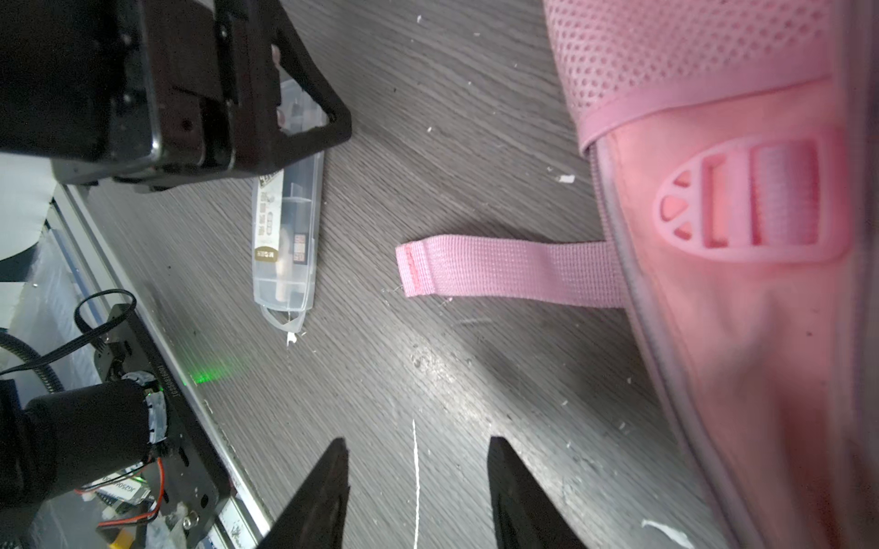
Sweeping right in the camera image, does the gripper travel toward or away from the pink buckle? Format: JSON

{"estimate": "toward"}

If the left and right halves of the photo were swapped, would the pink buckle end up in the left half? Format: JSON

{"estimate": "yes"}

